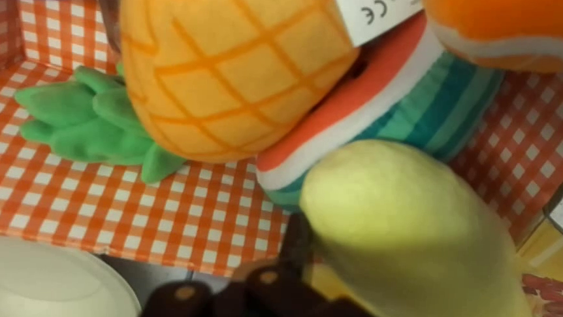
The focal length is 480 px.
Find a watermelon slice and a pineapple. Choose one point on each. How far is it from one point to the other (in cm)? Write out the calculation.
Watermelon slice: at (383, 109), depth ~ 14.9 cm
Pineapple: at (232, 50), depth ~ 14.0 cm
Offset in the image plane ~ 4.7 cm
Depth offset = 14.9 - 14.0 = 0.9 cm
Distance = sqrt(offset in the image plane**2 + depth offset**2) = sqrt(4.7**2 + 0.9**2) = 4.8 cm
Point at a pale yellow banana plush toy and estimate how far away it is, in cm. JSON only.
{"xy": [409, 221], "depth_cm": 13.6}
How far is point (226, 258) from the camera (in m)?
0.208
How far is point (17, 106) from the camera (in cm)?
21.7
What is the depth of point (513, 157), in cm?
20.4
